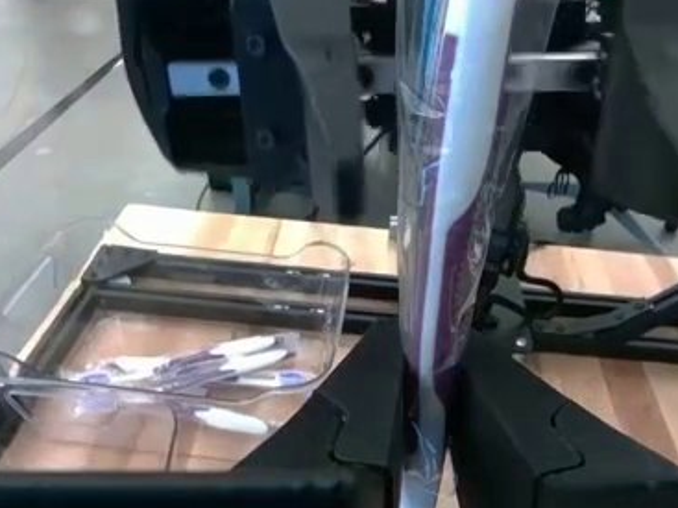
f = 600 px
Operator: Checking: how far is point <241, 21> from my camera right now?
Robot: 14.9 centimeters
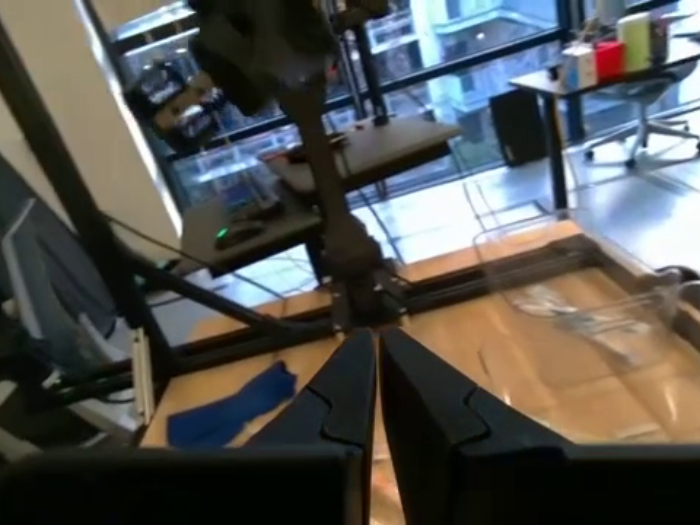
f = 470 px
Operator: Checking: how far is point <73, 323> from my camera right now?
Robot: 143.9 centimeters
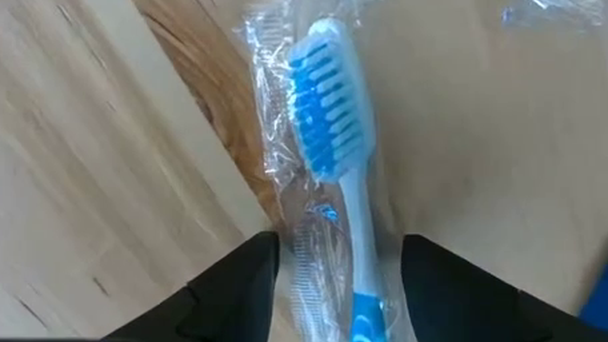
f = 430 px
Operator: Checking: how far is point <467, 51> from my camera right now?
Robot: 9.2 centimeters
